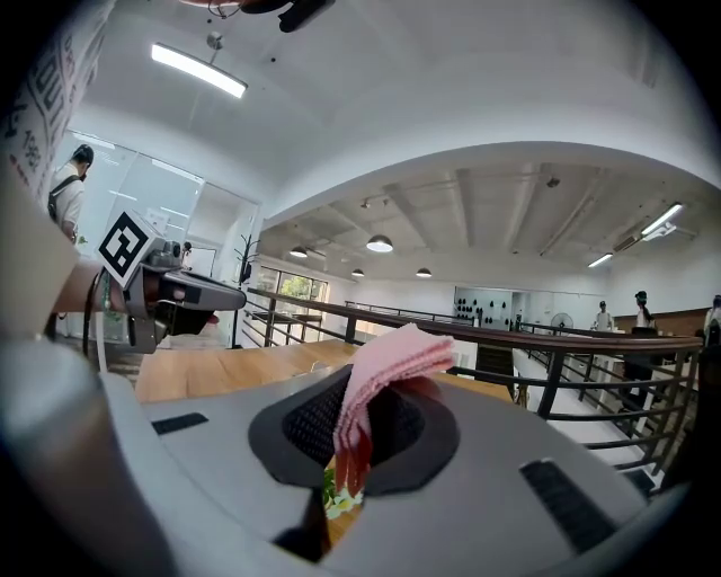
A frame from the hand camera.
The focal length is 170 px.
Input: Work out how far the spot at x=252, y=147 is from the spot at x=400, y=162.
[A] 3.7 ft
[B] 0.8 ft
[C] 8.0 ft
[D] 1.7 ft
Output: [C] 8.0 ft
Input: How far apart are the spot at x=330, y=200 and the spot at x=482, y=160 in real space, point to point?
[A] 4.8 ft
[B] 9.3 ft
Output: [A] 4.8 ft
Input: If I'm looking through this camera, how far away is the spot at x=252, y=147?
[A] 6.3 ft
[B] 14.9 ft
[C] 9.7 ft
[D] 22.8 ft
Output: [A] 6.3 ft
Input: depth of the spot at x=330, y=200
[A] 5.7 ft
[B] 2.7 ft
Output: [A] 5.7 ft
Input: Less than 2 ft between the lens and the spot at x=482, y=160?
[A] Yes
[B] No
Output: [B] No
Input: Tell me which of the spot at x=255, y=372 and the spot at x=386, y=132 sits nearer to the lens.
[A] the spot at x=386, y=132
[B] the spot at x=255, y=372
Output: [B] the spot at x=255, y=372
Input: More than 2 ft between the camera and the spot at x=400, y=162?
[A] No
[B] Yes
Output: [B] Yes
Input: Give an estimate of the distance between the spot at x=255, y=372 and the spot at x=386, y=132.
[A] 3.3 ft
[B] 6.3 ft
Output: [B] 6.3 ft
